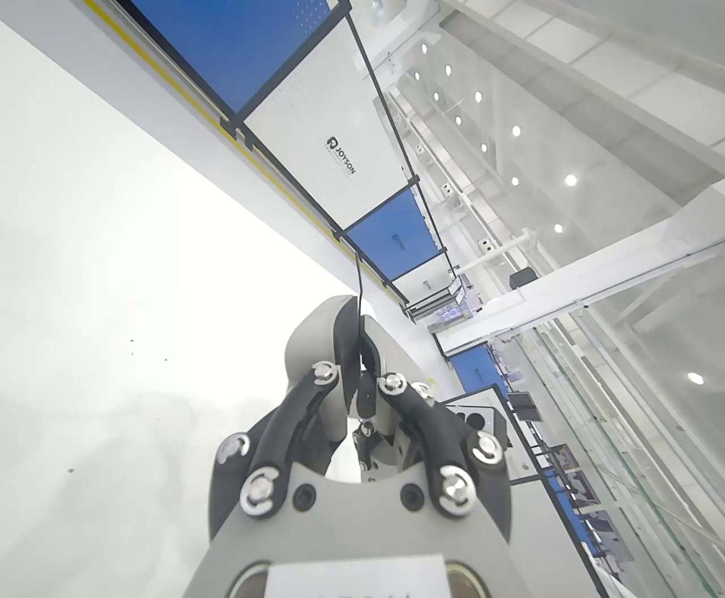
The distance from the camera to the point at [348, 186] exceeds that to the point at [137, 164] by 199cm.
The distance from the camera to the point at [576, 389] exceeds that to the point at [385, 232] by 131cm.
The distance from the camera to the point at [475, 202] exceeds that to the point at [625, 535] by 179cm.
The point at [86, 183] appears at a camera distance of 23cm.
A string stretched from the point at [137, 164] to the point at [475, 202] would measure 580cm.
